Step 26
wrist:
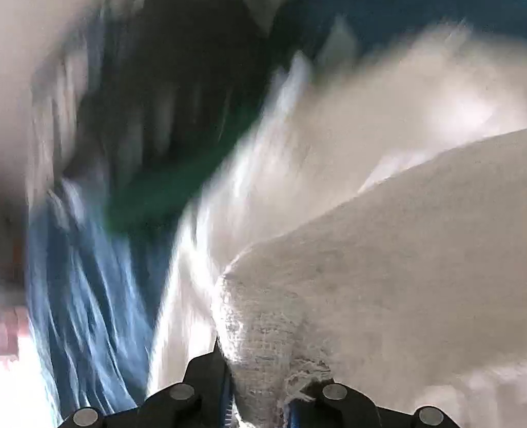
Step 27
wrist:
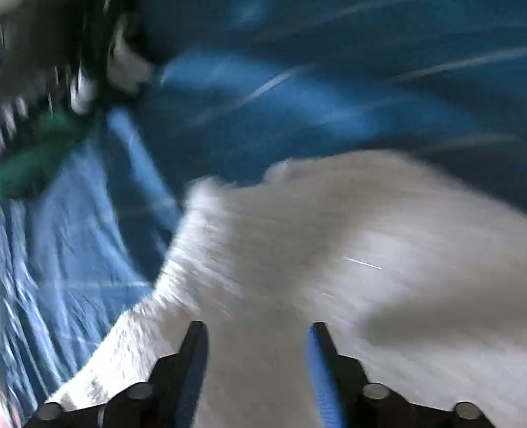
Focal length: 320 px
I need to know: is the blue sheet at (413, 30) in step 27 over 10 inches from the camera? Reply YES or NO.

NO.

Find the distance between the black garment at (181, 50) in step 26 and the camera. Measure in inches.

11.9 inches.

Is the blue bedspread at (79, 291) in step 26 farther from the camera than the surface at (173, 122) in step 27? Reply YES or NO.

YES.

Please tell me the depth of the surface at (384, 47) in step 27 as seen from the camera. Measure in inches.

7.2 inches.

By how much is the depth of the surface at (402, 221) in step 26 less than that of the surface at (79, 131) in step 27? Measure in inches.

6.4 inches.

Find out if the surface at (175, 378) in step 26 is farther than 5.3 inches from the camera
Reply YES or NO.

YES.

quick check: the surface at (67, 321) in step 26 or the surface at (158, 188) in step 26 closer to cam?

The surface at (158, 188) in step 26.

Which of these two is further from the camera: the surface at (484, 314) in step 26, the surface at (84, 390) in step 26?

The surface at (84, 390) in step 26.

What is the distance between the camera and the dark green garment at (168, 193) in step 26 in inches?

13.1 inches.

